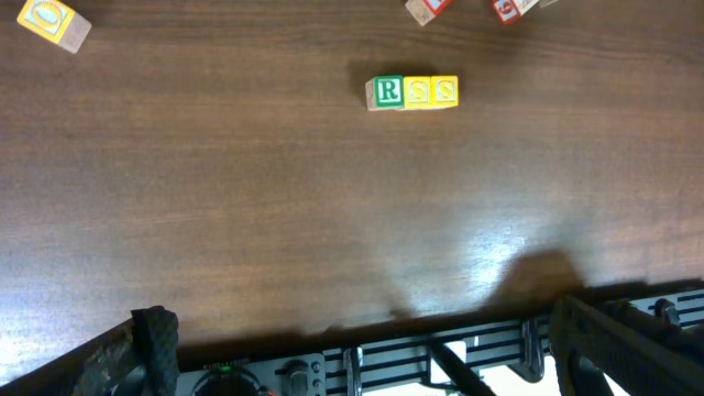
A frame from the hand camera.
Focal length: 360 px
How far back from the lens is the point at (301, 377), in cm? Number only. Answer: 37.1
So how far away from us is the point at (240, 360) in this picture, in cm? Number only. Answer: 35.5
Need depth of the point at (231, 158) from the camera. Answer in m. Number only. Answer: 0.355
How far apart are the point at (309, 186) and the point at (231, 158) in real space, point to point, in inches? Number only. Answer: 3.3
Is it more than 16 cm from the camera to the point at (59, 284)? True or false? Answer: true
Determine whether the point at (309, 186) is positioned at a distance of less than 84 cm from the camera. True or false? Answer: true
